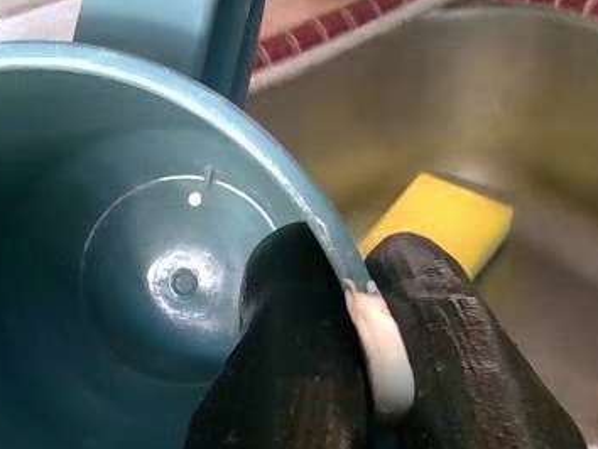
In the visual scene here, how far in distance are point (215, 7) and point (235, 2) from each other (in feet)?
0.058

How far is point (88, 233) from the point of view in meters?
0.139

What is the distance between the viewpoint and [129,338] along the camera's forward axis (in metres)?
0.145

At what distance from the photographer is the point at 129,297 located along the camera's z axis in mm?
144

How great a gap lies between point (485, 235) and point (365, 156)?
0.087 metres

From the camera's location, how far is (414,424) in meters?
0.064

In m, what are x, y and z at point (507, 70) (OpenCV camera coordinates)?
(0.123, -0.091, 0.396)

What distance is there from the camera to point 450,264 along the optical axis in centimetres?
8.2

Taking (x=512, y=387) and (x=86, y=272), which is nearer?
(x=512, y=387)

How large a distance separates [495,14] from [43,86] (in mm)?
350

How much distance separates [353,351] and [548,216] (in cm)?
38.4

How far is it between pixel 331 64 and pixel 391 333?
1.023ft

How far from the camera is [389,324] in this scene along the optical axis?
0.069 meters

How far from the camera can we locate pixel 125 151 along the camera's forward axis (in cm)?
12.8

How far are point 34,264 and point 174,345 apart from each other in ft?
0.110

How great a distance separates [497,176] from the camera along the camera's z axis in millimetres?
434

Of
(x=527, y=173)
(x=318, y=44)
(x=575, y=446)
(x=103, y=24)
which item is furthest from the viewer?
(x=527, y=173)

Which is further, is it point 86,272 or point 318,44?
point 318,44

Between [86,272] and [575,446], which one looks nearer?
[575,446]

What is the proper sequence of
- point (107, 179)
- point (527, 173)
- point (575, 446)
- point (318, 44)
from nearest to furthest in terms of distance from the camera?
point (575, 446), point (107, 179), point (318, 44), point (527, 173)

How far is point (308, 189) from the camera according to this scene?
6.7 cm

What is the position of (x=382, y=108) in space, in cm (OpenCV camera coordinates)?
(4.9, -6.9, 40.1)

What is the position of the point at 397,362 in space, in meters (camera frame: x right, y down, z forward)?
(0.010, 0.013, 0.066)
